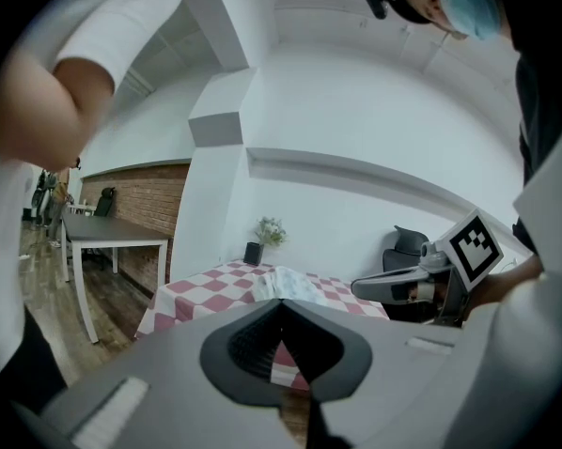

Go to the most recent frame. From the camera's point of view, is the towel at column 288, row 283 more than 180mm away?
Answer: Yes
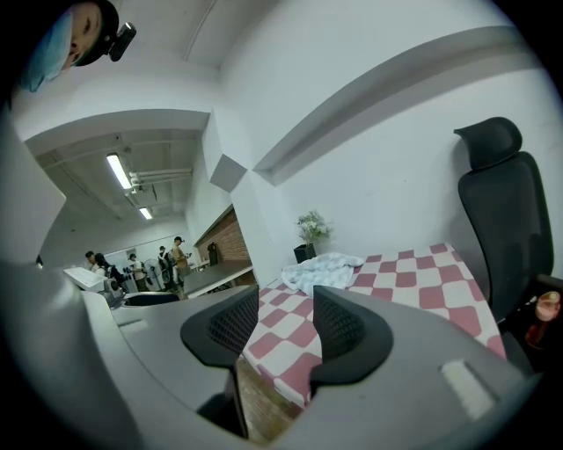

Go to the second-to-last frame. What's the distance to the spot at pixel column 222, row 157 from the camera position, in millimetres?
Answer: Around 845mm.
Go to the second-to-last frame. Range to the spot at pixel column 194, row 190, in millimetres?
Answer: Somewhere near 862mm.
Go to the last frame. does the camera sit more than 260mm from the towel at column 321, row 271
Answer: Yes
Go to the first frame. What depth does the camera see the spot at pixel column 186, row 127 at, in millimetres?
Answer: Looks like 1025mm.
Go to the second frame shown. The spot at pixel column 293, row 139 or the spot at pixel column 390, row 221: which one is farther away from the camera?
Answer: I'd go with the spot at pixel column 293, row 139.
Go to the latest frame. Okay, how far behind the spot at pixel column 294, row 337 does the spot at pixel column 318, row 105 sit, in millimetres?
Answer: by 185mm
